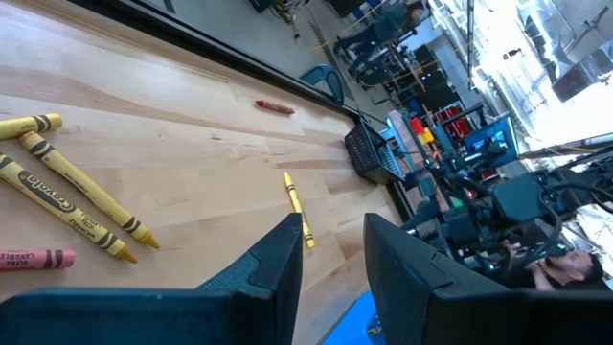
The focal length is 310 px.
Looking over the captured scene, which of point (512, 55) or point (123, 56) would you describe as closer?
point (123, 56)

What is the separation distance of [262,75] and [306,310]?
316 mm

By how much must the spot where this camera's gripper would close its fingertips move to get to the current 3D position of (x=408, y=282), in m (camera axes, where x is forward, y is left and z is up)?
(-0.040, -0.012, -0.005)

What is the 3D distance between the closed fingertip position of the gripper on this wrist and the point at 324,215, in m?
0.312

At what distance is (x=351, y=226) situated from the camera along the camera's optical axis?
0.476 m

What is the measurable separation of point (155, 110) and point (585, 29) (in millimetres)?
4505

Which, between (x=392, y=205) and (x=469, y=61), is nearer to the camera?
(x=392, y=205)

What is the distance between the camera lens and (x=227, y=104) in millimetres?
347

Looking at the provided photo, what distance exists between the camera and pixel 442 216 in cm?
49.4

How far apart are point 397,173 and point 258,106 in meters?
0.401

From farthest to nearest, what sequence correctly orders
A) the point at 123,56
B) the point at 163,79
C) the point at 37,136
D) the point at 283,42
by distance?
the point at 283,42, the point at 163,79, the point at 123,56, the point at 37,136

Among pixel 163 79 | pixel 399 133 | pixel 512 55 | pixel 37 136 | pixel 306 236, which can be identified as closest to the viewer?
pixel 37 136

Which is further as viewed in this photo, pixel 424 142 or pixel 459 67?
pixel 459 67

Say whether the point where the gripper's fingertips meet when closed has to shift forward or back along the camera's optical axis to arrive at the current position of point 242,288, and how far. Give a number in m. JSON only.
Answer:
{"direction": "back", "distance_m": 0.052}

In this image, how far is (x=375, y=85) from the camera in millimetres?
4951

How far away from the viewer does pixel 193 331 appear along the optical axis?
35 mm

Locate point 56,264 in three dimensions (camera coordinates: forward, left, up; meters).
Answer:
(0.148, 0.122, -0.043)

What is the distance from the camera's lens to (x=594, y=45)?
319.1cm

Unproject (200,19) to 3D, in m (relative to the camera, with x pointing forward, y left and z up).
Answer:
(2.323, 0.814, 1.175)

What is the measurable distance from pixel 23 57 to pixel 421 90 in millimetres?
4940

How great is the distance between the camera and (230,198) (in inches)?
11.02

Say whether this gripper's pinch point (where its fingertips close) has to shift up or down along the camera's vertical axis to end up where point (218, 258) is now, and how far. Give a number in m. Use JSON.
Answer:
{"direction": "down", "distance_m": 0.045}

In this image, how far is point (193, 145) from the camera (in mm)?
273

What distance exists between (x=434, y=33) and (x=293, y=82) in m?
4.713

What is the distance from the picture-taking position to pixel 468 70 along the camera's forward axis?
13.978ft

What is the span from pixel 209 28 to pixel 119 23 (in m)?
2.395

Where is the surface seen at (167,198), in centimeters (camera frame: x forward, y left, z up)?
(22.4, 10.3, -1.7)
